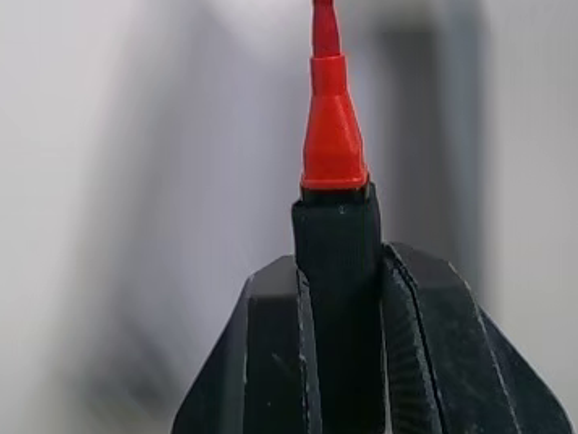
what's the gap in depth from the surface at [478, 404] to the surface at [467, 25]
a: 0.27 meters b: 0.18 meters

b: 0.18 meters

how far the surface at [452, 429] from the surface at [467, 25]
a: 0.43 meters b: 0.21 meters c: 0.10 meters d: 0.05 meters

b: 0.21 meters

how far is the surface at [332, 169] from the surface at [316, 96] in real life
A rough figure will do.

0.01 meters

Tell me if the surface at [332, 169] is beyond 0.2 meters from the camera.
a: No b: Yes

a: No

